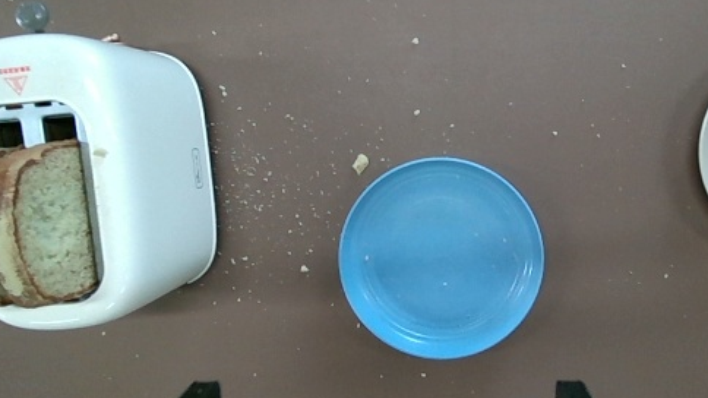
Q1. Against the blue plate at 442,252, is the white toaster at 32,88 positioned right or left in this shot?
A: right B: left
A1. B

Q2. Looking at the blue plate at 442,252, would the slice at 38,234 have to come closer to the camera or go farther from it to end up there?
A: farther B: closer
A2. A

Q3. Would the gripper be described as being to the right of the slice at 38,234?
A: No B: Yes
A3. B

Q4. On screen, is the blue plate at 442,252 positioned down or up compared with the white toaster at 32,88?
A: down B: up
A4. A

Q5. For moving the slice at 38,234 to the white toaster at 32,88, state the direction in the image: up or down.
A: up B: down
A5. A

